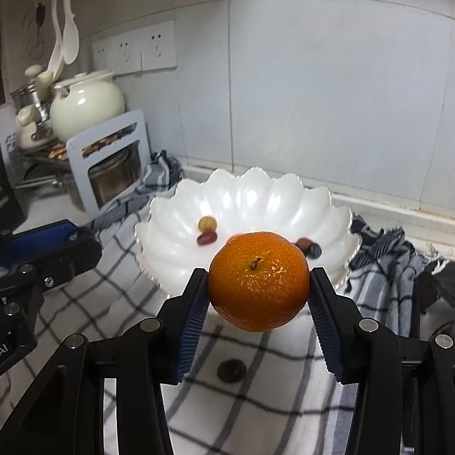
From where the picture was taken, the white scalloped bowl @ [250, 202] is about 0.43 m away.
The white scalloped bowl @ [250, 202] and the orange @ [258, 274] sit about 0.33 m from each other.
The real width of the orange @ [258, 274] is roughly 0.04 m.
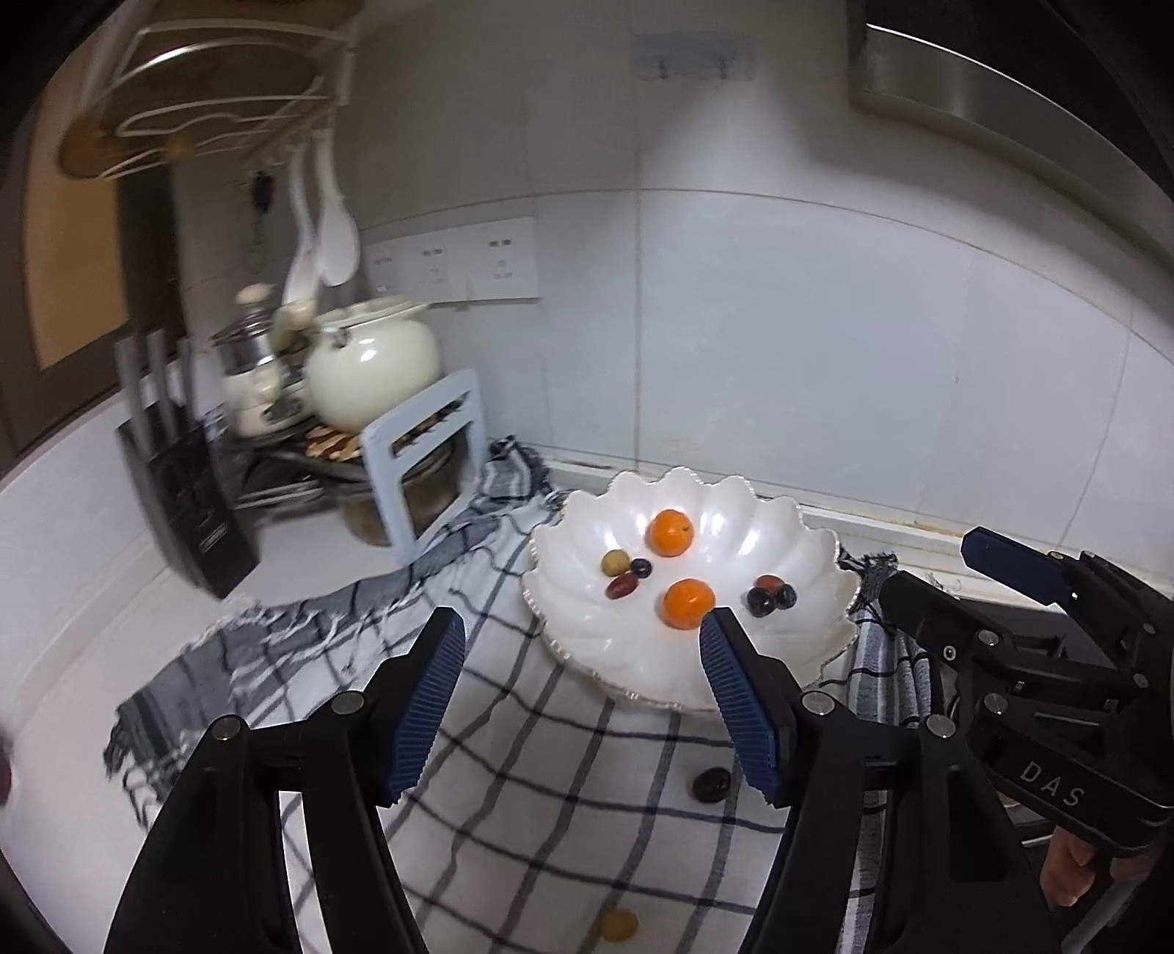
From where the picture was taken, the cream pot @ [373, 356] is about 0.39 m away.
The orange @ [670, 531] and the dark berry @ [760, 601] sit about 0.11 m from each other.
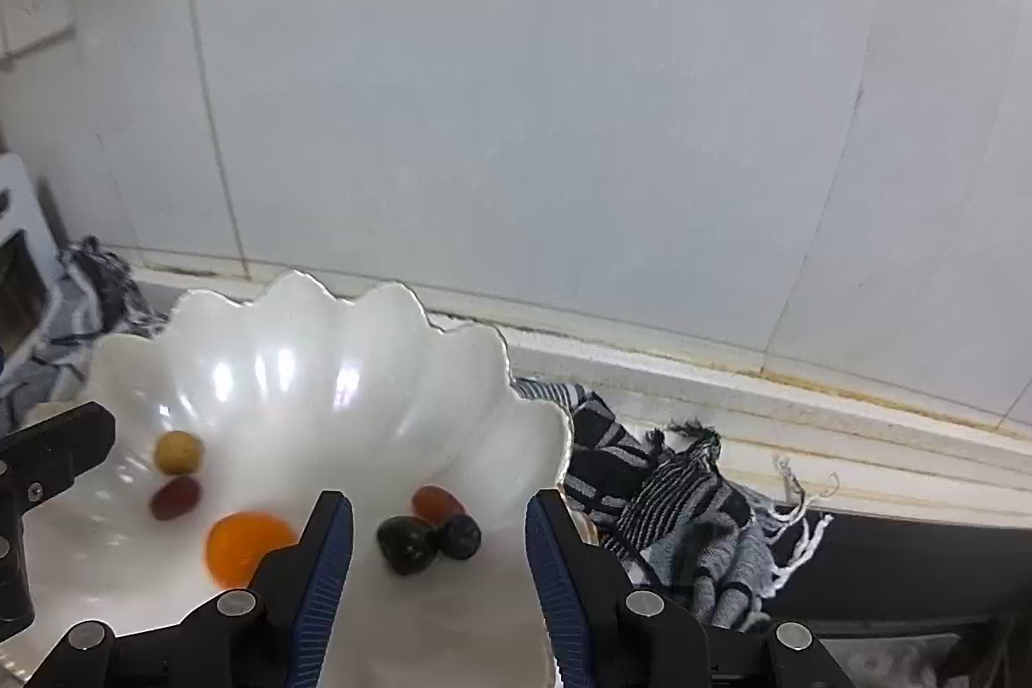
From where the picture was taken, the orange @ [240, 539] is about 0.20 m away.
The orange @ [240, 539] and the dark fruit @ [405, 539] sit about 0.07 m from each other.
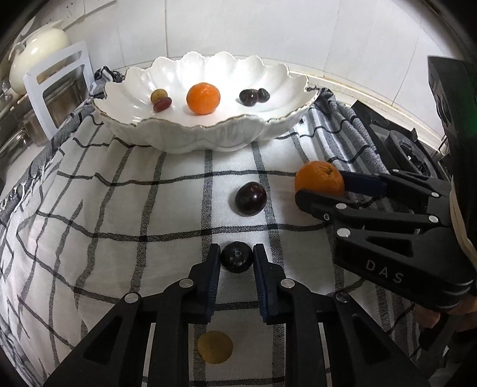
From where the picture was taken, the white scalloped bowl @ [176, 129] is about 0.12 m away.
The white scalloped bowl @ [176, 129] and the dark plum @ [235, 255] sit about 0.10 m from each other.
